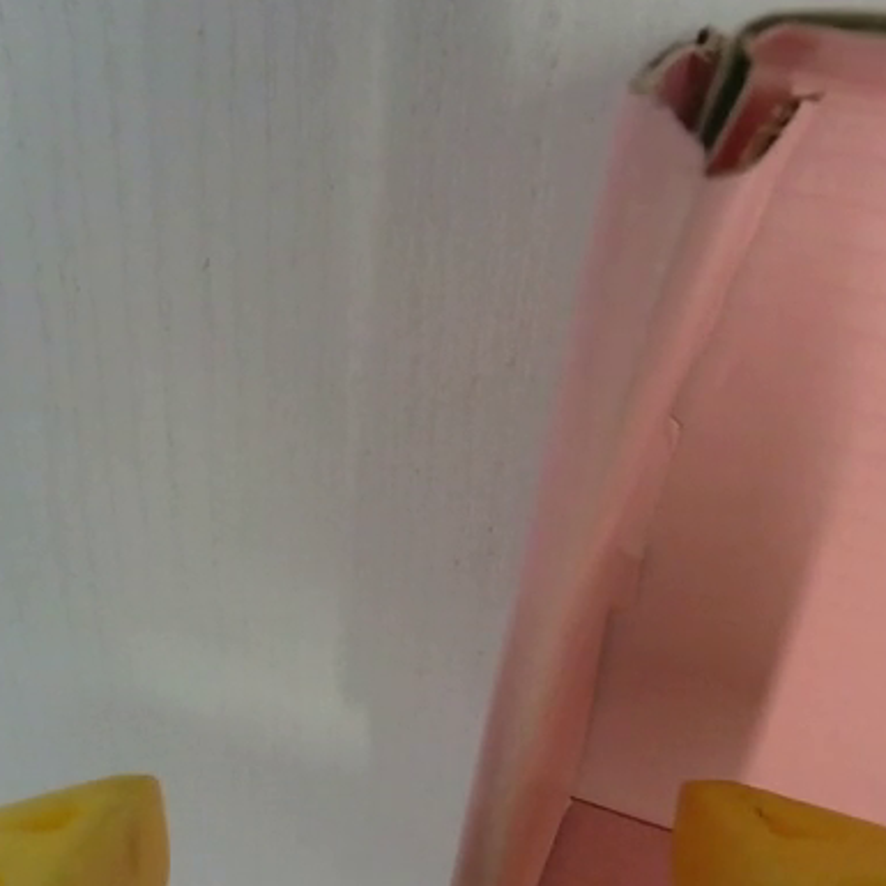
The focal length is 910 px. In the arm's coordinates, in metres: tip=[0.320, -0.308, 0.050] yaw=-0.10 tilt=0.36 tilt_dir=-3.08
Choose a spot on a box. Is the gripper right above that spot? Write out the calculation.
Box: pixel (594, 627)
Spot straight below the gripper: (503, 636)
Gap right in the picture ≈ 0.012 m
Gap up in the picture ≈ 0.006 m
Picture right, in the arm's axes = (cos(yaw), sin(yaw)) = (cos(-0.10), sin(-0.10)) = (0.995, -0.100)
Picture up, in the arm's axes = (-sin(yaw), cos(yaw)) = (0.100, 0.995)
Move = gap right × picture right + gap up × picture up = 0.012 × (0.995, -0.100) + 0.006 × (0.100, 0.995) = (0.013, 0.005) m
Target = tip + move = (0.320, -0.308) + (0.013, 0.005) = (0.333, -0.303) m
Length of the move = √(0.013² + 0.005²) = 0.014 m
Lined up (within 0.02 m)? 0.014 < 0.02, so yes
